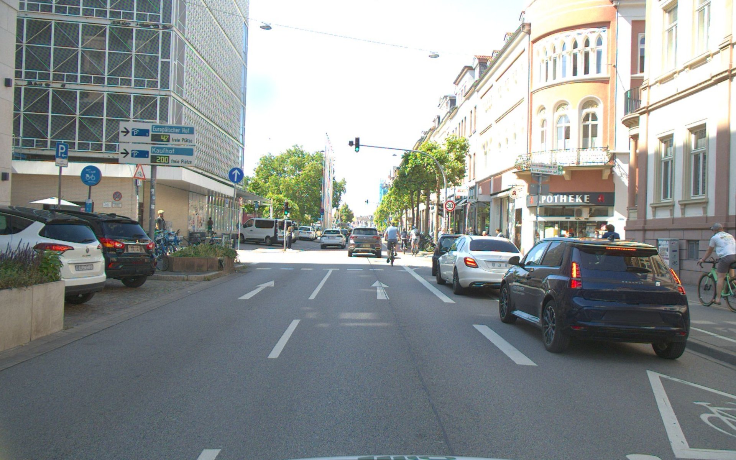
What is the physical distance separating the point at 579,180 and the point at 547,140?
10.2 ft

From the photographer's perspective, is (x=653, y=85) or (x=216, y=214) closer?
(x=653, y=85)

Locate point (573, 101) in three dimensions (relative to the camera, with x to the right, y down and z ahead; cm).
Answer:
(1130, -673, 3511)

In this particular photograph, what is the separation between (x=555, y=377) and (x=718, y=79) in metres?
14.9

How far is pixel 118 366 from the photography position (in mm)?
6850

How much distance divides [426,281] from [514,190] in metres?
21.7

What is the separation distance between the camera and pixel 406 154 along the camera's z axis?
145 ft

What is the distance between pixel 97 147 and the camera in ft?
133

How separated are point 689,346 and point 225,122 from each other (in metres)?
53.5

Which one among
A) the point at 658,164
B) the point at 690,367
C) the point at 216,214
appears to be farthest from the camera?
the point at 216,214

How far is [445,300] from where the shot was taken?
13665 millimetres

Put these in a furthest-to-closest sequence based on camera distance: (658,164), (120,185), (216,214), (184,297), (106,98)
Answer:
1. (216,214)
2. (106,98)
3. (120,185)
4. (658,164)
5. (184,297)

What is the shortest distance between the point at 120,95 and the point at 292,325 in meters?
36.0

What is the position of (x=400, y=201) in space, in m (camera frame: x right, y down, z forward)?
(3.34, -2.97, 77.17)

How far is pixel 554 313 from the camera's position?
835 cm

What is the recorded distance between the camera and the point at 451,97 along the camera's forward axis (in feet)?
239

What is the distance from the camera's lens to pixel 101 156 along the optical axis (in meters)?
40.5

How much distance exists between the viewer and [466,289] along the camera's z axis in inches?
649

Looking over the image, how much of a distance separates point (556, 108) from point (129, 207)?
26283mm

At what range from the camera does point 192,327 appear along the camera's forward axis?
375 inches

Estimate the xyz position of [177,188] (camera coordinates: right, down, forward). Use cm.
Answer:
(-1468, -266, 4623)

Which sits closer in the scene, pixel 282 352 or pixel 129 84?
pixel 282 352

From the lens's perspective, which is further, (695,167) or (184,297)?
(695,167)
